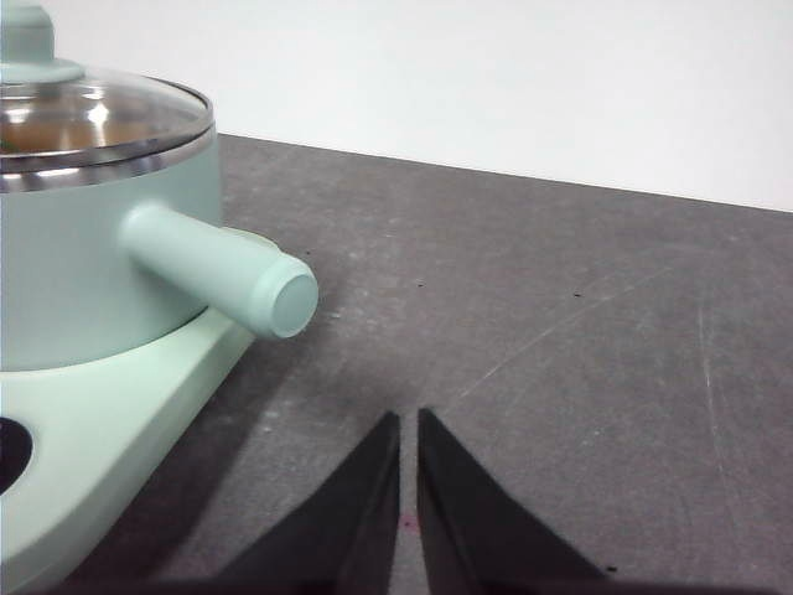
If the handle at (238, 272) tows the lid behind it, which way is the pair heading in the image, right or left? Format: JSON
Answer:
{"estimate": "right"}
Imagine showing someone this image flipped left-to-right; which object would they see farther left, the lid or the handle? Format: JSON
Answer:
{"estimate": "the handle"}
